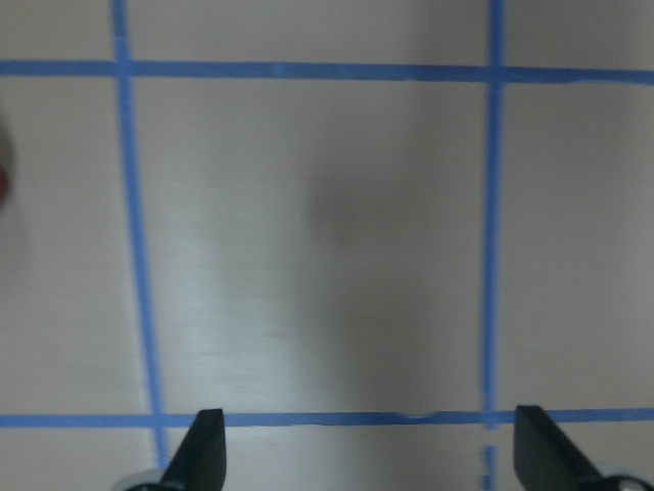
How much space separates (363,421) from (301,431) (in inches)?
1.79

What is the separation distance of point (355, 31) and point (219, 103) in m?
0.099

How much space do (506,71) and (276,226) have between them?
183mm

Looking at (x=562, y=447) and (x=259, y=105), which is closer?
(x=562, y=447)

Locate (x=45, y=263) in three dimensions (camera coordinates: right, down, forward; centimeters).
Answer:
(-19.3, 1.1, 32.1)

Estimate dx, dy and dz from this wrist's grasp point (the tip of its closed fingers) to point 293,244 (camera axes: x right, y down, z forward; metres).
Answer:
(-0.037, -0.059, 0.165)

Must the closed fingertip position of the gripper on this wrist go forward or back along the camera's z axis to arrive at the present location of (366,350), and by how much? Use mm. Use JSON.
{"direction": "forward", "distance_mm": 179}

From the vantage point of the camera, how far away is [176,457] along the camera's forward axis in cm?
11.7

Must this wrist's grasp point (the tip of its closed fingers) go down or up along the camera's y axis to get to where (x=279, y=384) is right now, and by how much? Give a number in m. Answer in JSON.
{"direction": "down", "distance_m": 0.041}

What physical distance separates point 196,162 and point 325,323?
14.1 cm

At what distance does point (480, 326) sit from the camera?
1.111 ft

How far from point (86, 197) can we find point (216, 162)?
0.090 meters

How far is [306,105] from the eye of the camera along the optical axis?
310 mm

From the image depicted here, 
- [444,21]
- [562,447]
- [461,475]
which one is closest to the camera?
[562,447]

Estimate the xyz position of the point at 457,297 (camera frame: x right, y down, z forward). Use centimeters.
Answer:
(9.0, 3.5, 33.4)

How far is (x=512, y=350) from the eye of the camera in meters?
0.342

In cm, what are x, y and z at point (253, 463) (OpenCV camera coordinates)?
(-5.6, 16.0, 35.1)

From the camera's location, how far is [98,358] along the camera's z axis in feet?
1.095

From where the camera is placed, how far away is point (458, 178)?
0.321 meters

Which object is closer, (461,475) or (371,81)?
(371,81)

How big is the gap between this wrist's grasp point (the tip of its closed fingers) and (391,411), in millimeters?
200

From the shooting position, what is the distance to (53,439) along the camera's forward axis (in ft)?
1.124

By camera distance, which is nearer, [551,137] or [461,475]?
[551,137]

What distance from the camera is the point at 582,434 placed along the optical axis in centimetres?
35.4

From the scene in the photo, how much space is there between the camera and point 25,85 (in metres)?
0.302

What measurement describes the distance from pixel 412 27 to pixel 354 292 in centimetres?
17.8

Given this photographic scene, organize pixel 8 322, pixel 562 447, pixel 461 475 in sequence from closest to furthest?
1. pixel 562 447
2. pixel 8 322
3. pixel 461 475
